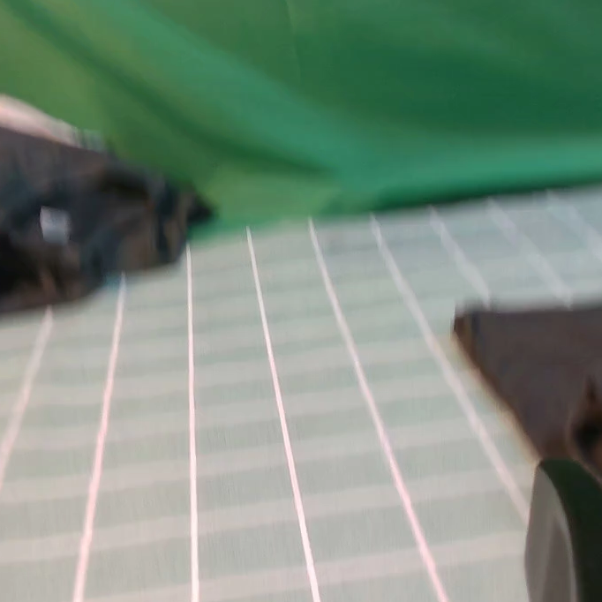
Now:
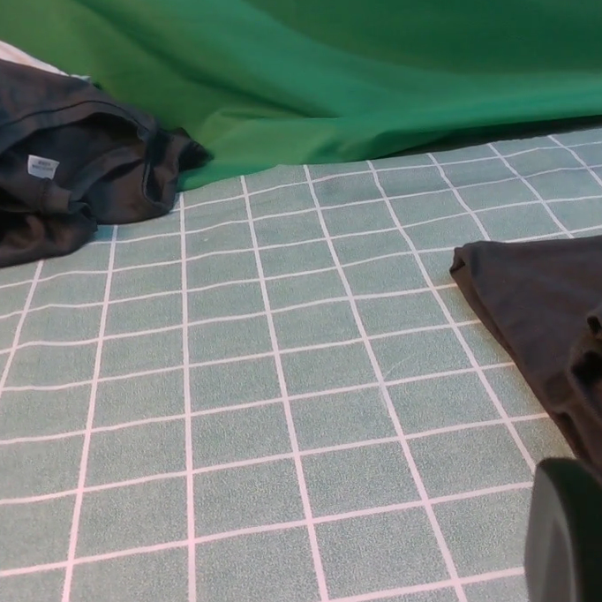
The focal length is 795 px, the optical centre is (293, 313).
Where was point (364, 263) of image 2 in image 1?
[366, 318]
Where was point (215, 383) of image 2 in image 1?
[221, 439]
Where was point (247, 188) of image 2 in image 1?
[252, 241]
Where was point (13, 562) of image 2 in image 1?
out of view
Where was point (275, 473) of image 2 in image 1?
[279, 526]
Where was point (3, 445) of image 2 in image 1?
[11, 499]
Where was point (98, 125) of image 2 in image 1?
[109, 185]
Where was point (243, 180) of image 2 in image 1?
[248, 232]
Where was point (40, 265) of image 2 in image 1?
[48, 313]
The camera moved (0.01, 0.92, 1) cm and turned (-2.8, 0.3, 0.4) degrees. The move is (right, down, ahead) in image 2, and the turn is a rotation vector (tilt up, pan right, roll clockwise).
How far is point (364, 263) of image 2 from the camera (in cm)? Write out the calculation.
Match in image 1: (366, 318)
Lens distortion: small
Corrected for the turn = (366, 318) rotated by (2.8, -0.3, -0.4) degrees = (362, 279)
Parallax in y = 279 − 263 = 16 px
Pixels from centre = 279 − 313 = -34 px
Depth = (focal length × move down − pixels from centre × move ahead) / parallax = (795 × 0.92 − (-34) × 1) / 16 = (731.4 − (-34)) / 16 = 765.4 / 16 = 47.8 cm
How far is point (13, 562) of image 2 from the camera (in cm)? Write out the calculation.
Match in image 1: out of view, so can't triangulate
Estimated depth ≈ 31.7 cm
